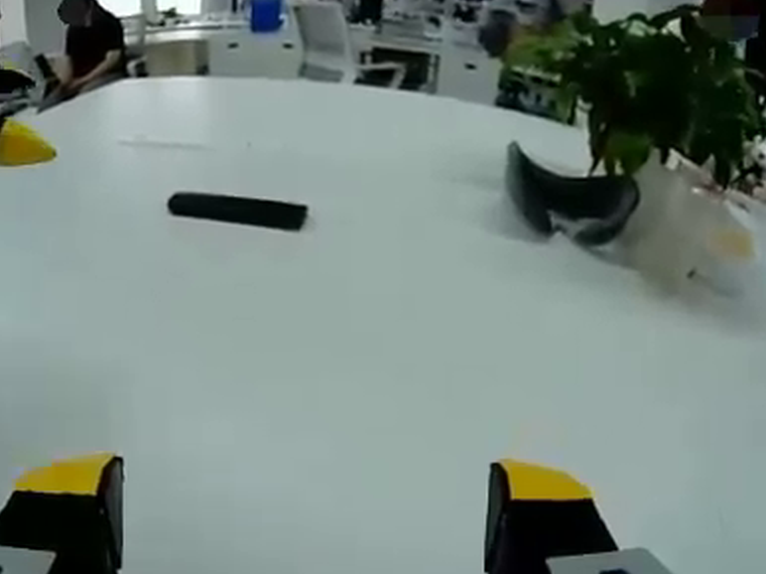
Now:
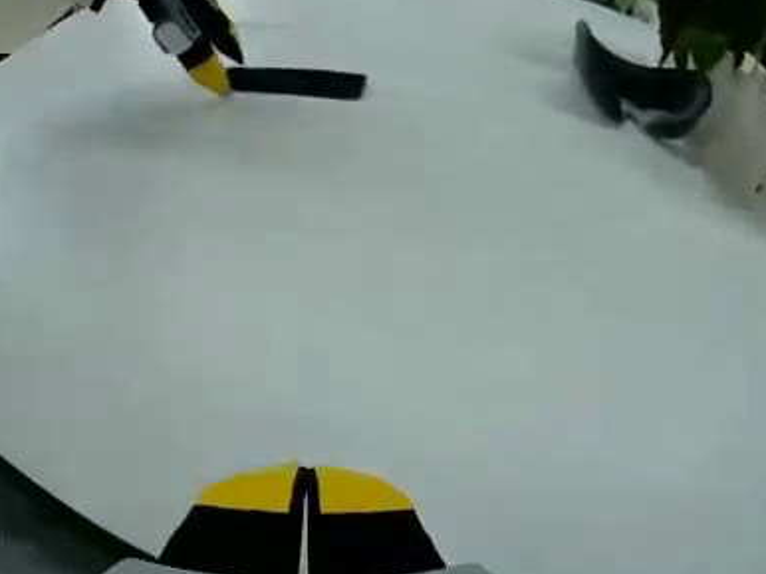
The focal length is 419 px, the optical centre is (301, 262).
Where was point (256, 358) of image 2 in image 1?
[195, 470]
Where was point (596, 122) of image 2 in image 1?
[526, 237]
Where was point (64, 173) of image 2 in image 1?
[20, 278]
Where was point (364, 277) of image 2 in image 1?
[296, 398]
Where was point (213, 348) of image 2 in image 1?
[154, 459]
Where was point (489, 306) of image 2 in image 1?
[415, 422]
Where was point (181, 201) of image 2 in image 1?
[128, 319]
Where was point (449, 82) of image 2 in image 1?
[385, 209]
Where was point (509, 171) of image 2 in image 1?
[438, 294]
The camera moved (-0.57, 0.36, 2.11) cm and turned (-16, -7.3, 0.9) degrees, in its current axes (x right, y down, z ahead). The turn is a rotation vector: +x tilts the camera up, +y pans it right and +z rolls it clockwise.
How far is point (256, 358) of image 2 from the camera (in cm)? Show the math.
Match in image 1: (195, 470)
Lens distortion: too large to triangulate
Depth by eye: about 20.8 cm
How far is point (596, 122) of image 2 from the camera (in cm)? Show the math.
Match in image 1: (526, 237)
Lens distortion: too large to triangulate
Depth by eye: about 33.2 cm
